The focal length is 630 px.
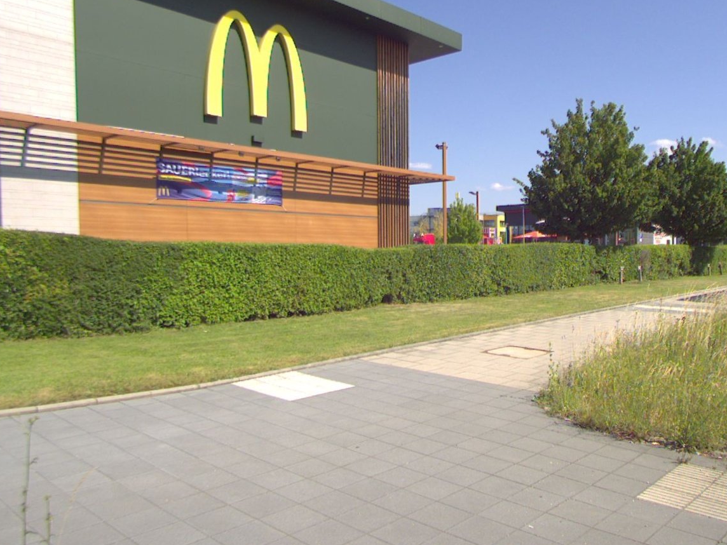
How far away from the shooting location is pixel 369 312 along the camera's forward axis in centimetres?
1323

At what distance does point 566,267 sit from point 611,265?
128 inches

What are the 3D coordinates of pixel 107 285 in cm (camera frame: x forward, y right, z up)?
(1052, -403, -20)

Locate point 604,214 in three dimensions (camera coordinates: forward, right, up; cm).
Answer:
(2213, 875, 203)

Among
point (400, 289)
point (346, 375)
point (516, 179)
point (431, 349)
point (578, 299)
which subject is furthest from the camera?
point (516, 179)

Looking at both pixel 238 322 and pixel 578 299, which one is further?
pixel 578 299

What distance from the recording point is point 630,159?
21.6 metres

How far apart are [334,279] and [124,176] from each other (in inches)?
265

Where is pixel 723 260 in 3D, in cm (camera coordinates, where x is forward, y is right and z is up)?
(3180, 1914, 65)

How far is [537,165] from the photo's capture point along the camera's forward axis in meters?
23.2

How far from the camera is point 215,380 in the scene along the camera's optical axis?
7.16m

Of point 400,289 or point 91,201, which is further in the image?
point 91,201

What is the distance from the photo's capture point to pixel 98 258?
10364 mm

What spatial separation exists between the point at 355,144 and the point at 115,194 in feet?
27.3

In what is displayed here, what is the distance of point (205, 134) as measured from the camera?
18.1m

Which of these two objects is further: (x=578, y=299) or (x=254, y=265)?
(x=578, y=299)

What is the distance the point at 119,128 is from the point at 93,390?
10360mm

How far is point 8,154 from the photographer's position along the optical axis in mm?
14922

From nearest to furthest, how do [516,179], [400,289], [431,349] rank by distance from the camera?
[431,349], [400,289], [516,179]

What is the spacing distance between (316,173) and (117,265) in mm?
10871

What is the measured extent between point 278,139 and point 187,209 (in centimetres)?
371

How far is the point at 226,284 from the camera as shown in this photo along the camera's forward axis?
1178 cm

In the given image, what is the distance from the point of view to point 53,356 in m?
8.53
